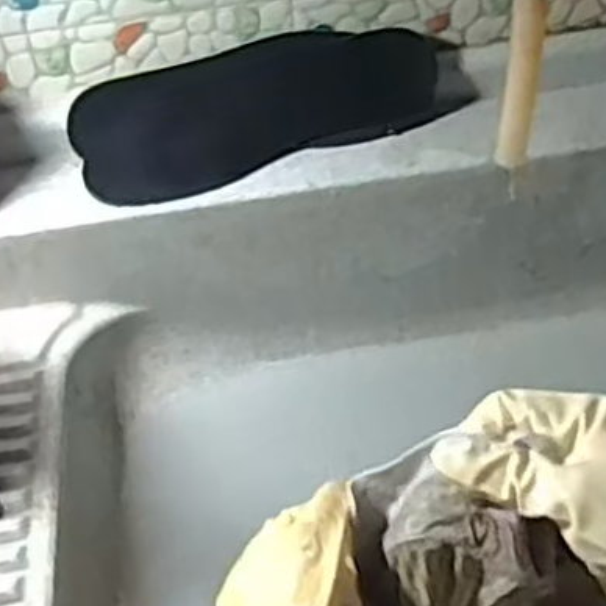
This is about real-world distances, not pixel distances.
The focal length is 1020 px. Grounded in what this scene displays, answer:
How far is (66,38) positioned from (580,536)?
423 mm

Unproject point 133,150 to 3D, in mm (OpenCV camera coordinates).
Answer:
(-109, -98, 650)

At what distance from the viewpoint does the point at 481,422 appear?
0.48 metres

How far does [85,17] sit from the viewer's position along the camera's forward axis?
0.63 metres

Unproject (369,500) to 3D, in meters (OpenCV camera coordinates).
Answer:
(0.031, 0.092, 0.504)

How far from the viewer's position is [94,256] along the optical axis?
65.4 cm

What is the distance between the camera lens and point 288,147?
658 millimetres

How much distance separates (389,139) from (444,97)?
0.156 feet

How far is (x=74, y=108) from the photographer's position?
660 millimetres

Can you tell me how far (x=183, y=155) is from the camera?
2.132ft

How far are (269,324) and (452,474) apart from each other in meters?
0.28

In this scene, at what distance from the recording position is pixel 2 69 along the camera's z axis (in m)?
0.65

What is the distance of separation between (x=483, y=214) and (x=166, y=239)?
0.684 feet

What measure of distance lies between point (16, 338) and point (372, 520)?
283 millimetres

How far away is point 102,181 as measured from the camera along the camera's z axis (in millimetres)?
647

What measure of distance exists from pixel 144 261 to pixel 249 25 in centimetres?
16.9

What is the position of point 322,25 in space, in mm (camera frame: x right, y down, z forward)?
(13, -182, 656)

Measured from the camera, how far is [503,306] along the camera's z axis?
2.428 feet
